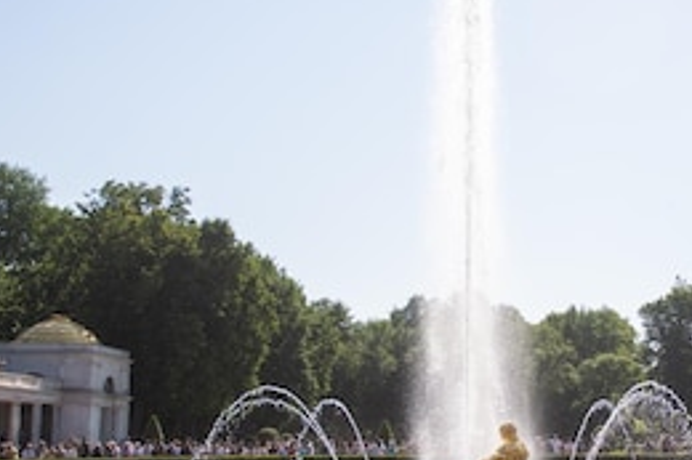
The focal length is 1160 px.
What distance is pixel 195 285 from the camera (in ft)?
209

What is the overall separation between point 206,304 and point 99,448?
15396mm

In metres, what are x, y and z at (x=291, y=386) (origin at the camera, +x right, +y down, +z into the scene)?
(-3.40, 10.16, 75.60)

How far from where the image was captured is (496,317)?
76.3ft

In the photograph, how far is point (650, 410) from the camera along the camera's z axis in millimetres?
66449

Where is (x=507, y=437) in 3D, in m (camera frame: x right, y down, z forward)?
(2.63, 3.41, 18.72)

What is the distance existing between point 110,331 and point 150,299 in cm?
301

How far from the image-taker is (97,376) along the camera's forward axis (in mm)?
60754

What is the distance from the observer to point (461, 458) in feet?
70.7

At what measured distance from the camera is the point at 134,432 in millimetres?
67022

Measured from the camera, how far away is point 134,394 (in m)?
65.1

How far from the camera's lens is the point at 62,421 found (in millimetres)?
60907

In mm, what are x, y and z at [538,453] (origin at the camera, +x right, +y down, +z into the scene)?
(7890, 9178, 46618)

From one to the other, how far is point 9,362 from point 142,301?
721 cm

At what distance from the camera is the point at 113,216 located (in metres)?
67.7
